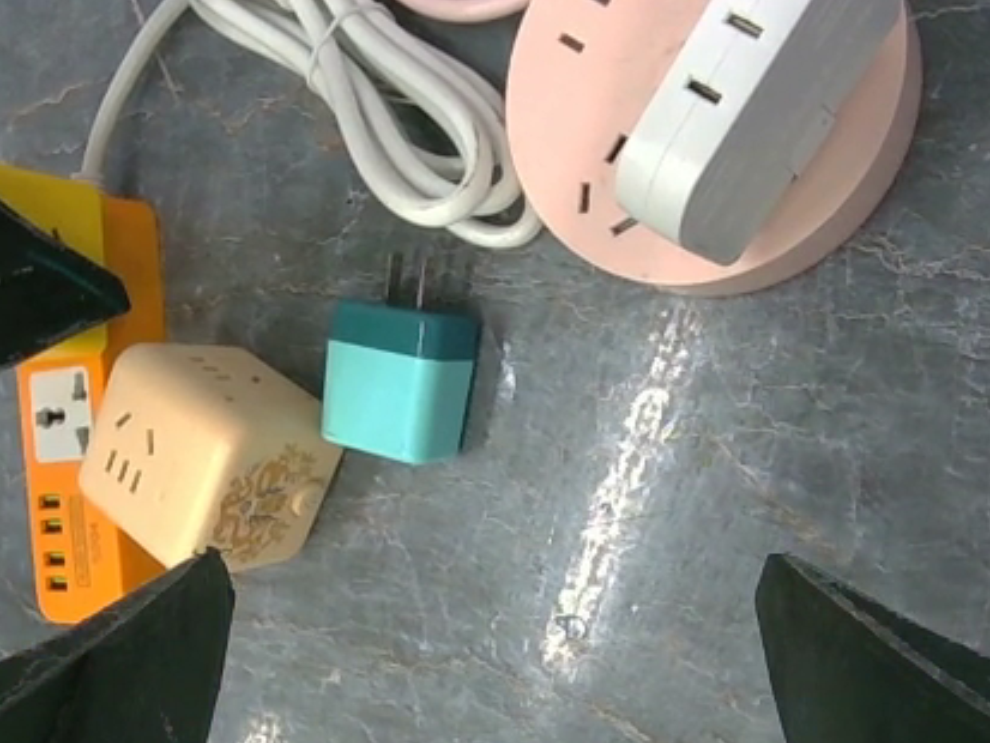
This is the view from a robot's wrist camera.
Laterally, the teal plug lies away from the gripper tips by 2.8 cm left.
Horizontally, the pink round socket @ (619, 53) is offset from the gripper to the right.
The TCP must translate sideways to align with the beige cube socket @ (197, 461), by 8.8 cm left.
